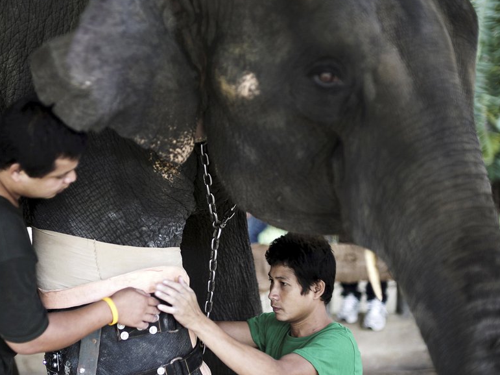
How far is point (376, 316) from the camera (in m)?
4.53
